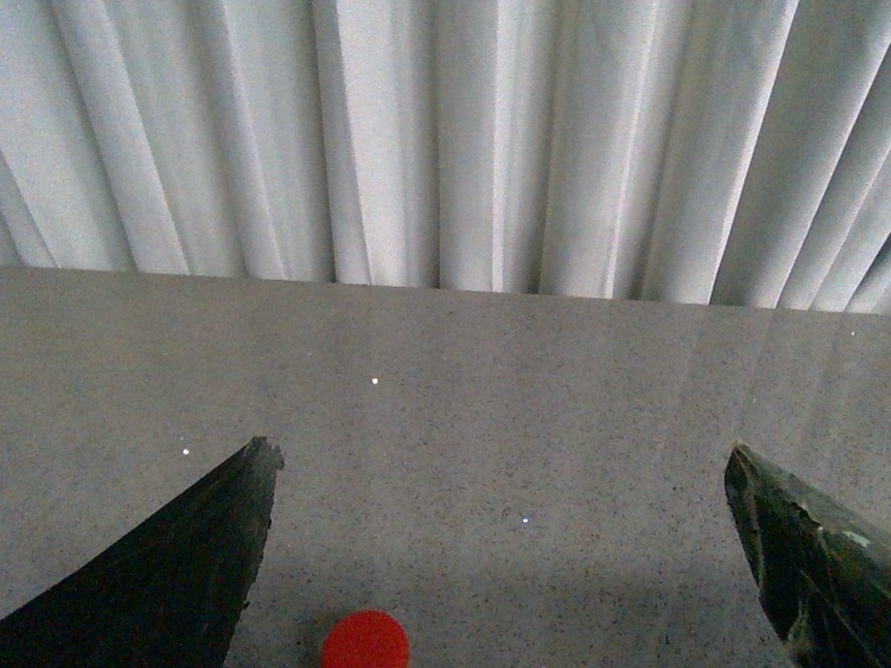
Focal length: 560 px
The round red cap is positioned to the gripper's left.
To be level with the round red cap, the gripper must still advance 0.062 metres.
